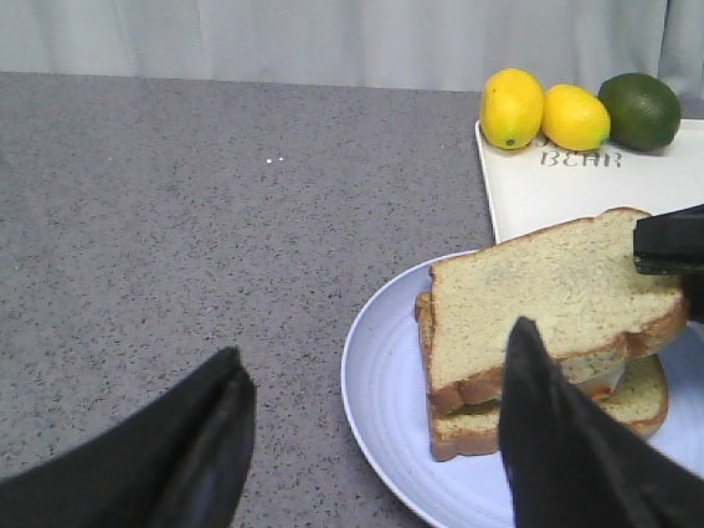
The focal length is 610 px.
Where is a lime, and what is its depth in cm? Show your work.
Location: (638, 108)
Opposite edges: (631, 74), (653, 150)
Size in pixels = sqrt((653 - 631)**2 + (150 - 74)**2) = 79 px
True size ~ 7.8 cm
Depth = focal length * true size / size in pixels = 610 * 7.8 / 79 = 60.2 cm
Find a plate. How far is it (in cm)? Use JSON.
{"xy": [390, 386], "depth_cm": 36.9}
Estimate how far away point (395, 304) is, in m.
0.407
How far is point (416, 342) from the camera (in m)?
0.400
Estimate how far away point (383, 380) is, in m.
0.370
